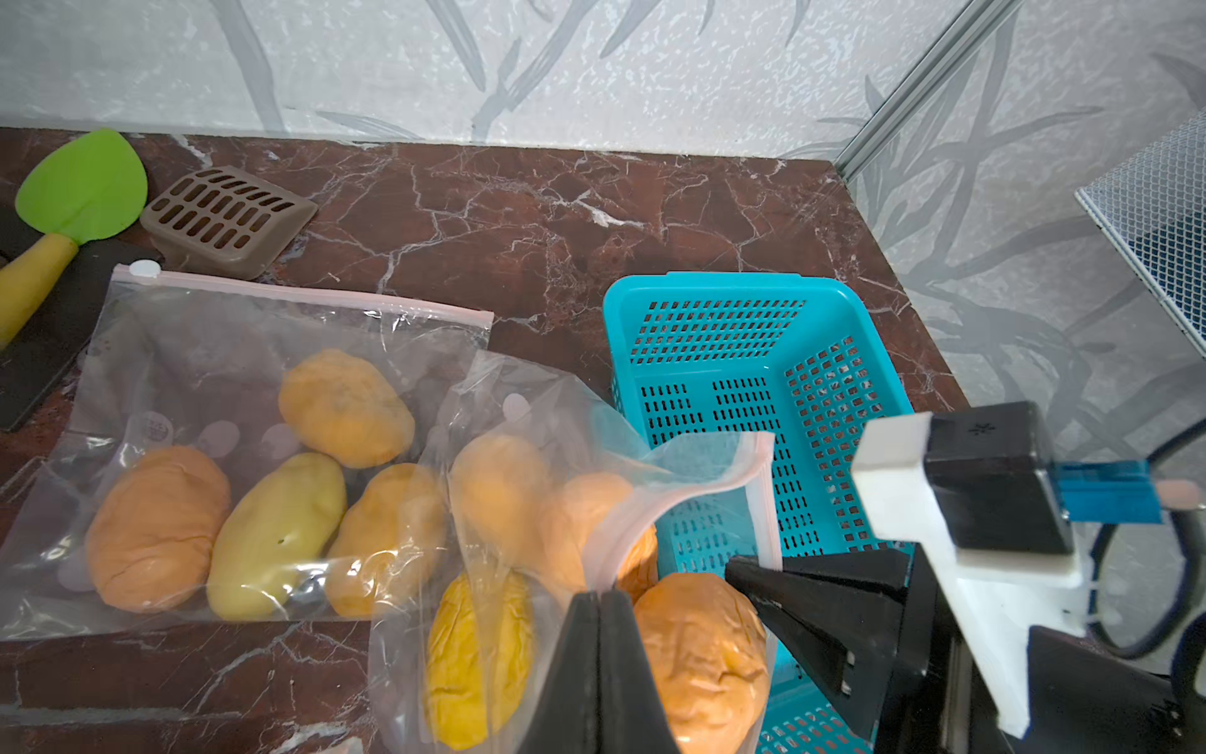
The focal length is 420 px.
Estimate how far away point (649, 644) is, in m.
0.171
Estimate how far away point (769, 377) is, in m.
0.465
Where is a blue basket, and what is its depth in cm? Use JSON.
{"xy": [747, 352], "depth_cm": 44.6}
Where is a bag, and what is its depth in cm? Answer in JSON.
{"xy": [253, 394], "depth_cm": 31.4}
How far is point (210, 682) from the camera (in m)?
0.253
